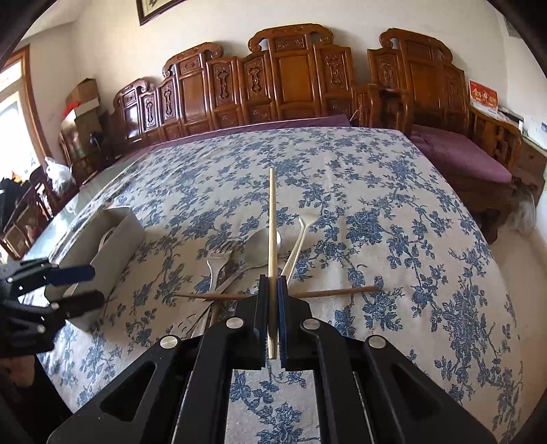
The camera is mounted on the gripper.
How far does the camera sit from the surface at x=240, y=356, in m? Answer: 0.061 m
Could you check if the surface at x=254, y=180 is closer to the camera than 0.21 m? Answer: nope
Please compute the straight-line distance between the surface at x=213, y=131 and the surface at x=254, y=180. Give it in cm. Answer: 107.4 cm
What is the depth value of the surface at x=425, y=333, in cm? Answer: 13.6 cm
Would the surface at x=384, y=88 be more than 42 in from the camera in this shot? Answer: nope
